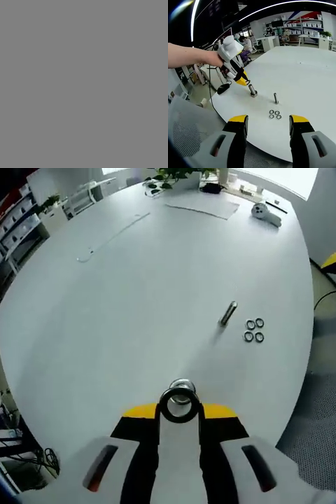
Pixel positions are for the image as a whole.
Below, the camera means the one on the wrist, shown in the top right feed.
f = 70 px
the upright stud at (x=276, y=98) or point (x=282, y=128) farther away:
upright stud at (x=276, y=98)
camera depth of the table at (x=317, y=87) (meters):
0.25
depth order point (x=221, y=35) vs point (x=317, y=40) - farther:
point (x=317, y=40)
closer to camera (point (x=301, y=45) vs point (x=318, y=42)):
point (x=318, y=42)
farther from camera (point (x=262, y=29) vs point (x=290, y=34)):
point (x=262, y=29)
